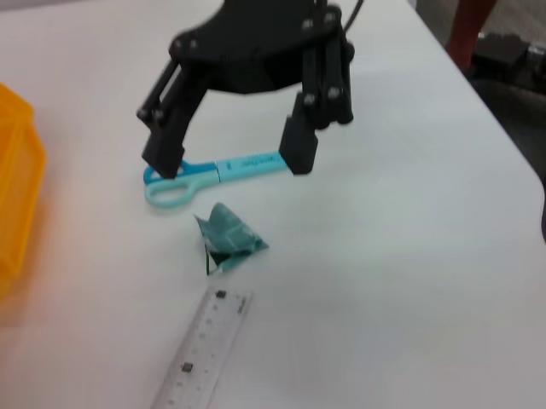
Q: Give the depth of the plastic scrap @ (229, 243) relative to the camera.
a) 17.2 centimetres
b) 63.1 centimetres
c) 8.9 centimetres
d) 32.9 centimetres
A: d
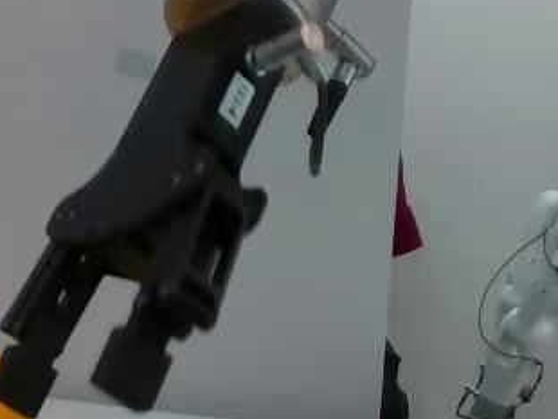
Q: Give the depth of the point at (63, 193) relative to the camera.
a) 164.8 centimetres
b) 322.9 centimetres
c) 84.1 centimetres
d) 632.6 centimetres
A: c
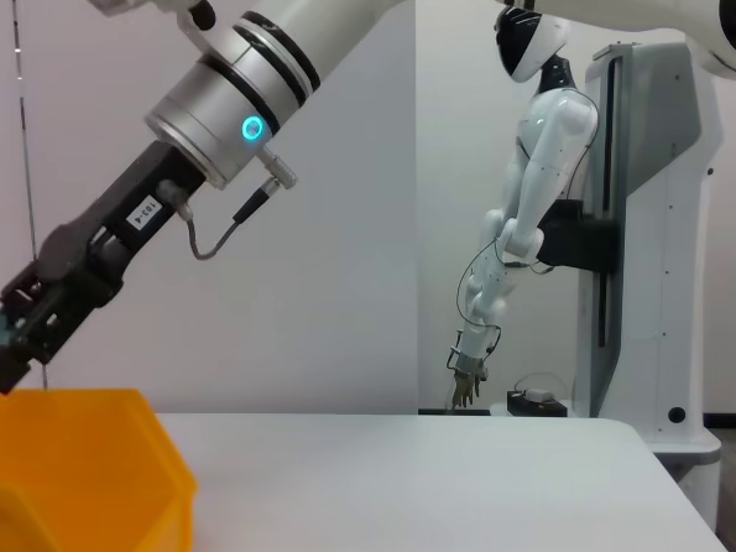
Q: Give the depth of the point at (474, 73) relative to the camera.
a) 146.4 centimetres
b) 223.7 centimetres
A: b
